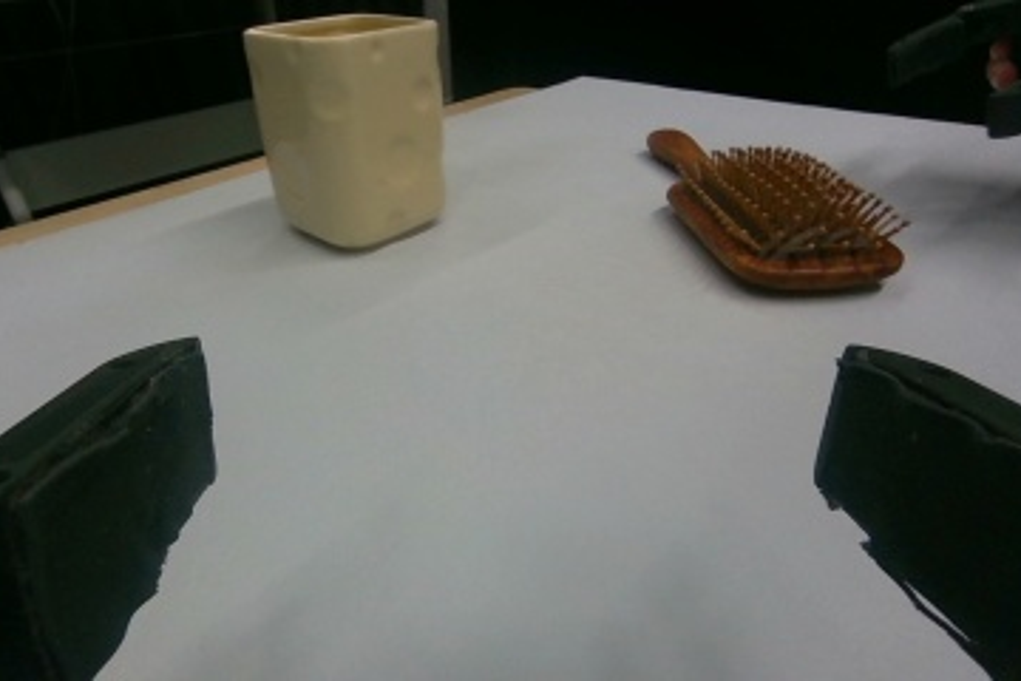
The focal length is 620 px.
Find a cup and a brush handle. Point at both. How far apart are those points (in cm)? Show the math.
Cup: pixel (344, 66), depth ≈ 29.0 cm
Brush handle: pixel (676, 148), depth ≈ 43.1 cm
Offset in the image plane ≈ 20.7 cm
Depth offset = 43.1 - 29.0 = 14.1 cm
Distance = √(offset in the image plane² + depth offset²) = √(20.7² + 14.1²) = 25.0 cm
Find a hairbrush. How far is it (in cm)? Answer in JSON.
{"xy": [789, 222], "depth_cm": 29.3}
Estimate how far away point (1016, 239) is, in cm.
32.9
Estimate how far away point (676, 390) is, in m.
0.236
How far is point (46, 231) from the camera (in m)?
0.405
